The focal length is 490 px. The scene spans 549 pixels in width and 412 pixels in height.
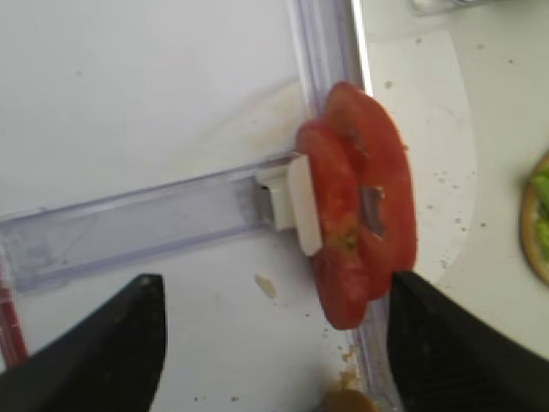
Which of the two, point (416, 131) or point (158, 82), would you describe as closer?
point (158, 82)

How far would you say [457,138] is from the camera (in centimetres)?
24.9

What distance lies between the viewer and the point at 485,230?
0.260 metres

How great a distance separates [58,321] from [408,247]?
0.550ft

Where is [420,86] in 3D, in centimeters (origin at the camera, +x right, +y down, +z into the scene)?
(7.3, -6.0, 24.2)

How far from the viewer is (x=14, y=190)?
0.735 ft

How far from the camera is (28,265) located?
0.230 metres

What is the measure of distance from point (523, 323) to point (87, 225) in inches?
9.30

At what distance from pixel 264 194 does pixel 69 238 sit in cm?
9.5

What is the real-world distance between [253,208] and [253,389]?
0.315 ft

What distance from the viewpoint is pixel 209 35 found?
22.6 centimetres

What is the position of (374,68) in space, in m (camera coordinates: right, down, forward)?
(0.049, -0.067, 0.237)

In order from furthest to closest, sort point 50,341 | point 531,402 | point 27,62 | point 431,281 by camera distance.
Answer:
point 431,281 → point 50,341 → point 27,62 → point 531,402

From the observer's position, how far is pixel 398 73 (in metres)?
0.239

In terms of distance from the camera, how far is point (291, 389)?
262mm

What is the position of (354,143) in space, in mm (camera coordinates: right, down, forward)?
(31, -24, 187)

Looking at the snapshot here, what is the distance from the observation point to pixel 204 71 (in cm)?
22.8

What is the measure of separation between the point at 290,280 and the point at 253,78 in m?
0.103

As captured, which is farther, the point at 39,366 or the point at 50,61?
the point at 50,61

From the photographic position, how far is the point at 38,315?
235 mm

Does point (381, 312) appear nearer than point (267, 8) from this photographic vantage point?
No

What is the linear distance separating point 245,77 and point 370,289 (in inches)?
4.48

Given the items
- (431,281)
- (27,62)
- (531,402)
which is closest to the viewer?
(531,402)
